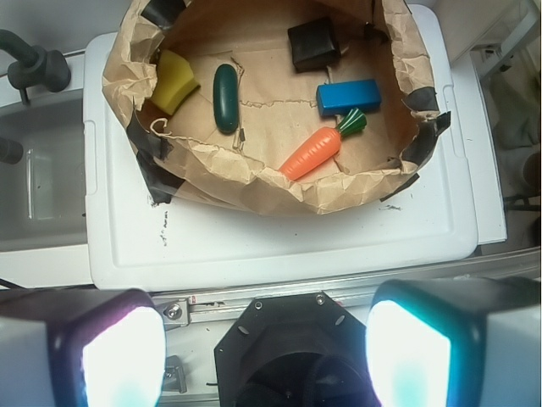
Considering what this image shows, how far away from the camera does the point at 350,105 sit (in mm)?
295

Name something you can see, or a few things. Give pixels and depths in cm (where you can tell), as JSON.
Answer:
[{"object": "black base plate", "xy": [283, 353]}, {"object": "carrot", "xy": [320, 146]}, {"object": "paper bowl", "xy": [255, 182]}, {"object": "blue block", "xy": [348, 96], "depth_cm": 29.7}]

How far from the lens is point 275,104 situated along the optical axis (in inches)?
12.37

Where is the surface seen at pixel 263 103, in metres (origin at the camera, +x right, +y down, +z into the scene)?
(0.007, -0.117, 0.314)

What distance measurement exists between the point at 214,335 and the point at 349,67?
1.112ft

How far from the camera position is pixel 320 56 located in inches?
11.88

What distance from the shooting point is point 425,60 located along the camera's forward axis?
0.672ft

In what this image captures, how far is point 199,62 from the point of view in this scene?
318 millimetres

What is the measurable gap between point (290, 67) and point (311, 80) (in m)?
0.03

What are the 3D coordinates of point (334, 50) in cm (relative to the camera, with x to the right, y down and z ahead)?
(8.4, -17.2, 29.8)

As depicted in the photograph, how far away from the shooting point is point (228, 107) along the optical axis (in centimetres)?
29.7

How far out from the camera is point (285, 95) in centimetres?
31.5

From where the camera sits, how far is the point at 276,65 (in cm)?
31.9

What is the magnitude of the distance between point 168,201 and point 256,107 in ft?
0.48

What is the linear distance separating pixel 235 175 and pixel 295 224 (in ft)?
0.45
